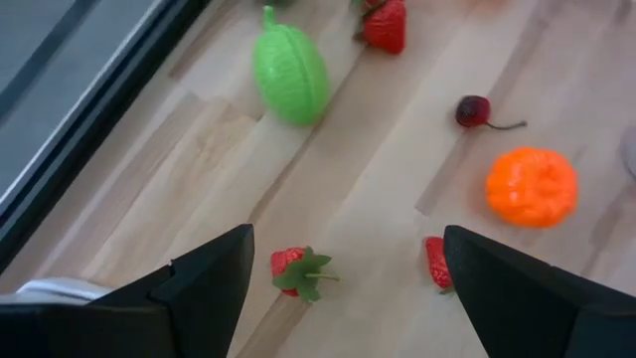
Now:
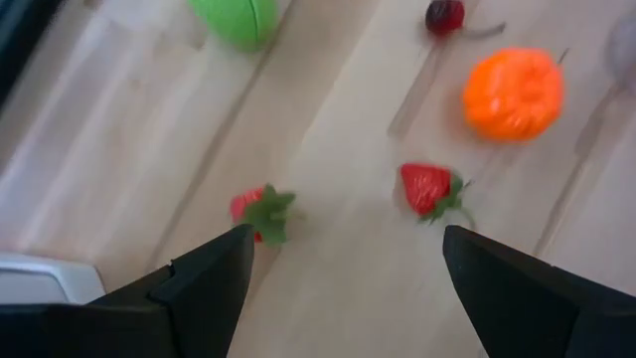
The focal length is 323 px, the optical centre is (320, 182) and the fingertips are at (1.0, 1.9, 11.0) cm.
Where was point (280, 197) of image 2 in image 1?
[316, 258]
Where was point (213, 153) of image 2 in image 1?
[260, 211]
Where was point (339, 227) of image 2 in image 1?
[366, 290]
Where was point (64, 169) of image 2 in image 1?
[130, 213]
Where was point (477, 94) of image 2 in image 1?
[498, 184]
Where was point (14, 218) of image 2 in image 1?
[84, 249]
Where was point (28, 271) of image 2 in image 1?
[86, 298]
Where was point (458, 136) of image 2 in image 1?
[480, 218]
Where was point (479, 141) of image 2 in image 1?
[499, 225]
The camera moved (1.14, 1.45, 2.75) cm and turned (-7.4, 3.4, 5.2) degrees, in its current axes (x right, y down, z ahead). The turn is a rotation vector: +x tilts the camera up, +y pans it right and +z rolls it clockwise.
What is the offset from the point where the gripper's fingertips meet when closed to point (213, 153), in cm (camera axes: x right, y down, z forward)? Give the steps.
In image 1: (260, 211)
Lens distortion: small
With the camera's turn undone = (260, 211) rotated by (7.4, -3.4, -5.2) degrees = (241, 176)
Disparity in x = 241 - 213 = 28 px
Pixels from centre = 241 - 320 = -79 px
Depth = (focal length * move right - pixels from centre * move ahead) / disparity = (323 * 1.14 - (-79) * 2.75) / 28 = (368.22 - (-217.25)) / 28 = 585.47 / 28 = 20.9 cm
Right of the camera = (x - centre x) * depth / focal length = (213 - 320) * 20.9 / 323 = -6.9 cm
Down from the camera = (y - centre y) * depth / focal length = (153 - 182) * 20.9 / 323 = -1.9 cm
Offset = (right, down, depth) - fingertips = (-6.9, -1.9, 20.9) - (1.0, 1.9, 11.0) = (-7.9, -3.8, 9.9) cm
Would the fingertips close on that exact spot? no
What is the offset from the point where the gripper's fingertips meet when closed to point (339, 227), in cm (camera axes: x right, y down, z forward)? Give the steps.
In image 1: (366, 290)
Lens distortion: small
With the camera's turn undone = (366, 290) rotated by (7.4, -3.4, -5.2) degrees = (353, 241)
Disparity in x = 353 - 339 = 14 px
Pixels from centre = 353 - 320 = 33 px
Depth = (focal length * move right - pixels from centre * move ahead) / disparity = (323 * 1.14 - 33 * 2.75) / 14 = (368.22 - 90.75) / 14 = 277.47 / 14 = 19.8 cm
Right of the camera = (x - centre x) * depth / focal length = (339 - 320) * 19.8 / 323 = 1.2 cm
Down from the camera = (y - centre y) * depth / focal length = (227 - 182) * 19.8 / 323 = 2.8 cm
Offset = (right, down, depth) - fingertips = (1.2, 2.8, 19.8) - (1.0, 1.9, 11.0) = (0.2, 0.9, 8.8) cm
Would the fingertips close on that exact spot? no
